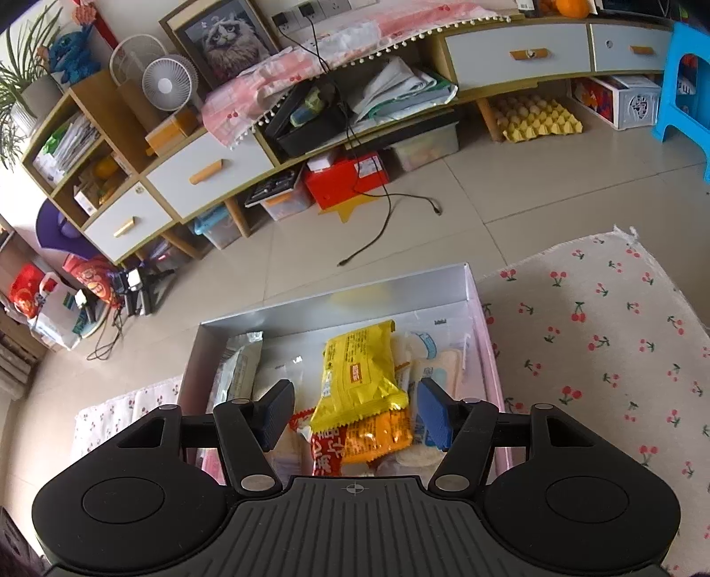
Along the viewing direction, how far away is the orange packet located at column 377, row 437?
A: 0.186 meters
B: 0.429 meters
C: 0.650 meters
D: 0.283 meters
A
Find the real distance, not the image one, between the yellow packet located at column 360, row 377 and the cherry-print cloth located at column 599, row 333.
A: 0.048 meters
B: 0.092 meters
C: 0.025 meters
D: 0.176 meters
D
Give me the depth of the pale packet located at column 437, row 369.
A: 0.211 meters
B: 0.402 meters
A
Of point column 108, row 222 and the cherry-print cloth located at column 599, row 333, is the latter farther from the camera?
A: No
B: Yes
A
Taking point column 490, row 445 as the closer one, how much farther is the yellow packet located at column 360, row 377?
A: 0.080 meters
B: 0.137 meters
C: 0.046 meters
B
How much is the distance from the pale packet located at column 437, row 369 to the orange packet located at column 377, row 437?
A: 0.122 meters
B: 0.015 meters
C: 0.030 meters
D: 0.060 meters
D
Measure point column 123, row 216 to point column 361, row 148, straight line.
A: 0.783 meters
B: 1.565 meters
A
